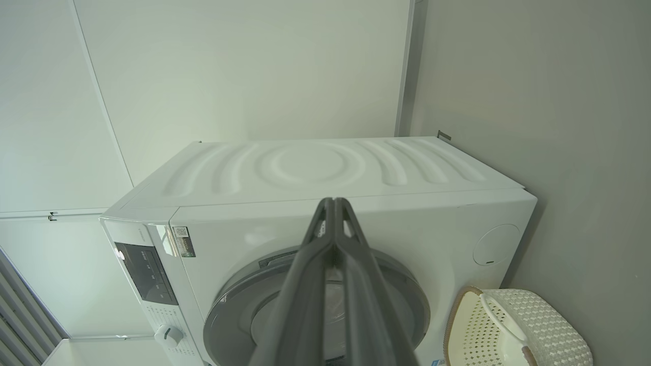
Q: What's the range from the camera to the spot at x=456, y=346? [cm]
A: 62.0 cm
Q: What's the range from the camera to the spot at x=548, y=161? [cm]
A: 49.0 cm
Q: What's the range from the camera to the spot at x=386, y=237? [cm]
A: 47.8 cm
